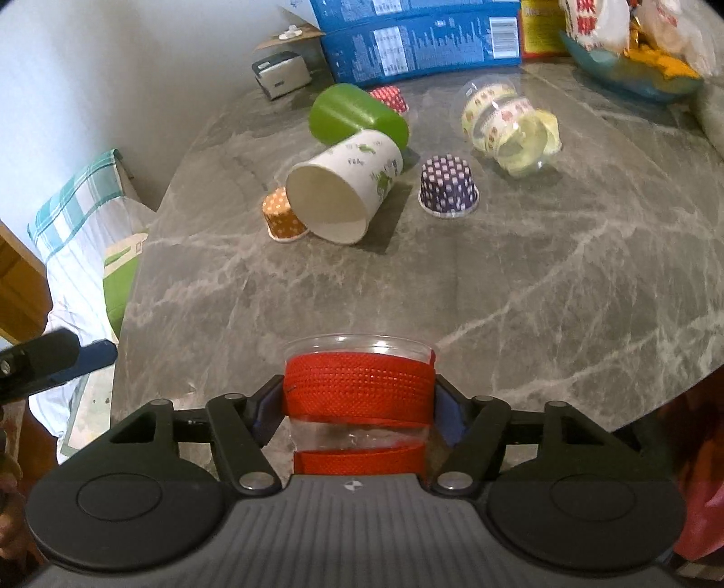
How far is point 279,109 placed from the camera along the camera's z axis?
476 millimetres

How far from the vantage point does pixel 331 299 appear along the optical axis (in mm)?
231

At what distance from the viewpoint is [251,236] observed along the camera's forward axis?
29.5 cm

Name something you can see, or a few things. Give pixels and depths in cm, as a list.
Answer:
- green cup [358,116]: 26.5 cm
- white paper cup [344,190]: 21.4 cm

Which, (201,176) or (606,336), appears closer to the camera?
(606,336)

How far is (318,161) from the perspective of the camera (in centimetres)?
21.2

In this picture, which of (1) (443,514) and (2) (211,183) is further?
(2) (211,183)

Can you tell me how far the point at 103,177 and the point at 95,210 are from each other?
3.34 inches

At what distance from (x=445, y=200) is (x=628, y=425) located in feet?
0.645

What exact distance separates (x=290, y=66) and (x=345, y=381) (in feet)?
1.919

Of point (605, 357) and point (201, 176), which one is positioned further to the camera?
point (201, 176)

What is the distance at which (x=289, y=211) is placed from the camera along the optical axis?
258 mm

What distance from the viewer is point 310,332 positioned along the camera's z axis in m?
0.221

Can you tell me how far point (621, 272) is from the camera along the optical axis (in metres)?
0.181

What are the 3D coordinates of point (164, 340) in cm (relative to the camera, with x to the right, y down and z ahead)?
(-16.7, 3.3, 25.5)

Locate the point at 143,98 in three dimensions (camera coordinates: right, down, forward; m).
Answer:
(-0.495, -0.465, 0.547)

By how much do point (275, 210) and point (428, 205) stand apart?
122 millimetres

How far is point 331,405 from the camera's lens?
109 mm
